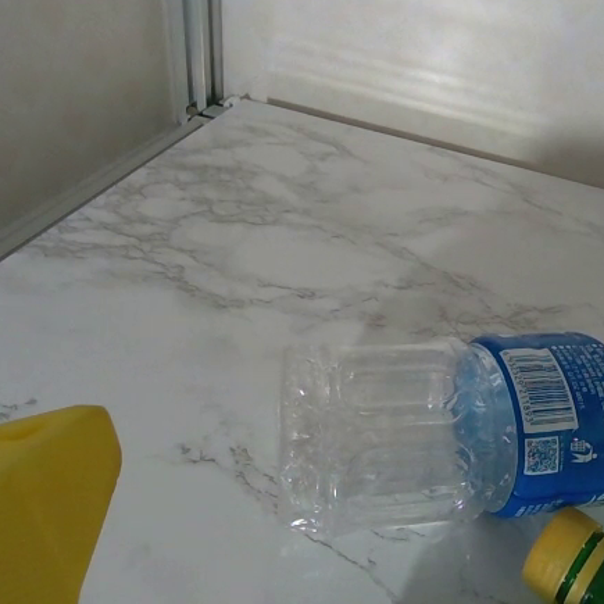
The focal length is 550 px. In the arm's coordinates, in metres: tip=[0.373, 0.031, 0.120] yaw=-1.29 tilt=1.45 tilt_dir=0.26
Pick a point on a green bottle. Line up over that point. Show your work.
Green bottle: pixel (594, 574)
Going straight down, the gripper lands: below the image
Offset right in the image: about 0.073 m
Offset up in the image: about 0.016 m
Image right, in the arm's axes = (cos(yaw), sin(yaw)) = (cos(-1.29), sin(-1.29)) = (0.277, -0.961)
Image up, in the arm's axes = (-sin(yaw), cos(yaw)) = (0.961, 0.277)
Move = offset right * image right + offset up * image up = 0.073 * (0.277, -0.961) + 0.016 * (0.961, 0.277) = (0.036, -0.066) m
Goal = tip + move = (0.373, 0.031) + (0.036, -0.066) = (0.409, -0.035) m
Distance to move = sqrt(0.036^2 + (-0.066)^2) = 0.075 m
Already lined up (within 0.02 m)? 0.075 >= 0.02, so no
